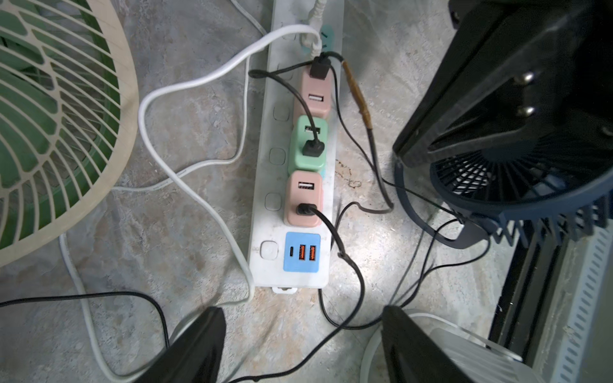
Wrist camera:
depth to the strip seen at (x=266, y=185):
19.9cm
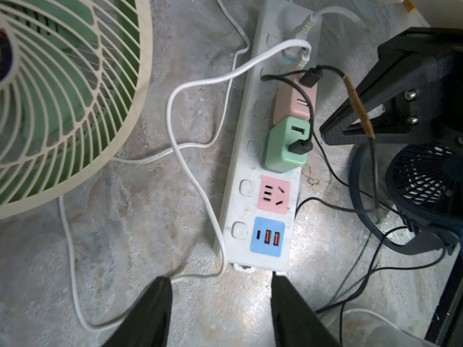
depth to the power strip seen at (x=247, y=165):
20.6cm
